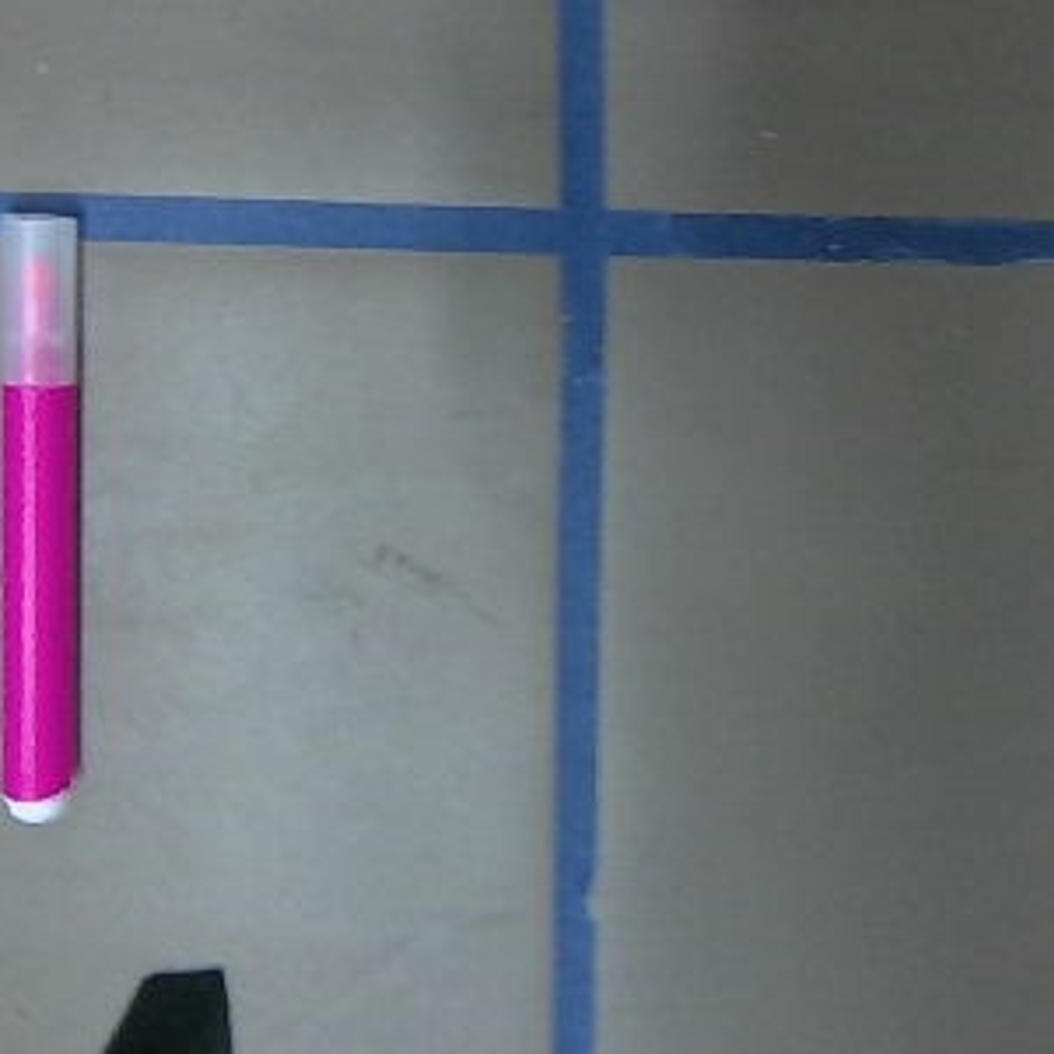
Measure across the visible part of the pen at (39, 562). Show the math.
Physical size ~ 13.6 cm
Edge pixels: (37, 215), (41, 820)
Apparent size = sqrt((41 - 37)**2 + (820 - 215)**2) = 605 px
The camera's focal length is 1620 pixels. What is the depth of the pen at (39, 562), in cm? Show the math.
Distance = focal length * physical size / apparent size = 1620 * 13.6 / 605 = 36.4 cm
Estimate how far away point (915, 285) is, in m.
0.360
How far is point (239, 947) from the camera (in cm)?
38.2
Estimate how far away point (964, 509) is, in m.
0.370
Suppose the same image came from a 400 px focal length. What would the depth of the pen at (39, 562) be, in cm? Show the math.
Distance = focal length * physical size / apparent size = 400 * 13.6 / 605 = 9.0 cm
